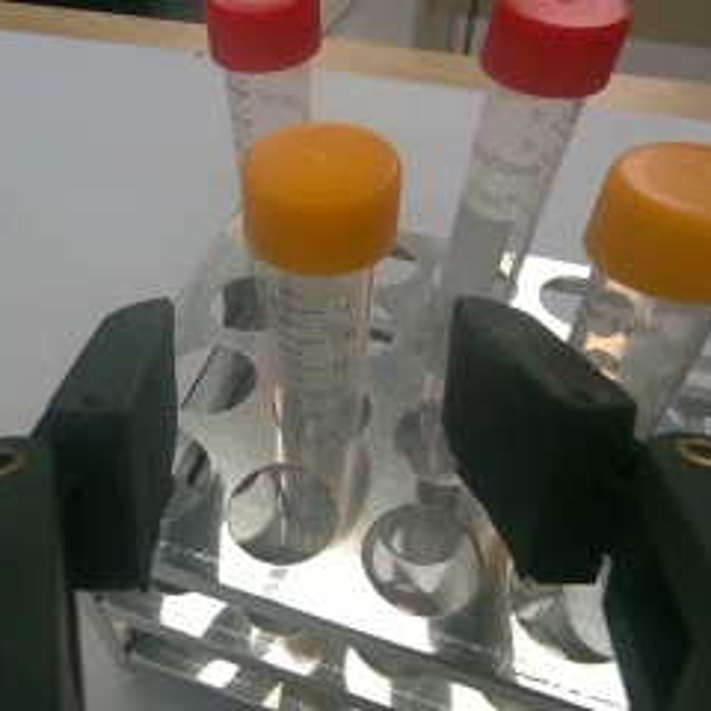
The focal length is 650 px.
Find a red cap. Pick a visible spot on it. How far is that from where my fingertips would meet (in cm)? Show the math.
Where the fingertips would meet: at (316, 393), depth ≈ 11.2 cm
Red cap: at (552, 37), depth ≈ 9.6 cm
Forward = object depth - fingertip depth = 9.6 - 11.2 = -1.6 cm
Right of the fingertips ≈ 3.4 cm
Down from the fingertips ≈ -5.5 cm
Straight-line distance = √(forward² + right² + down²) = √((-1.6)² + 3.4² + (-5.5)²) = 6.7 cm
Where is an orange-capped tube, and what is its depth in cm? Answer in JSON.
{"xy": [321, 176], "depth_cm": 7.5}
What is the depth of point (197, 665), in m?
0.153
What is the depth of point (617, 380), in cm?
7.9
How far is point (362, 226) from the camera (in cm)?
7.4
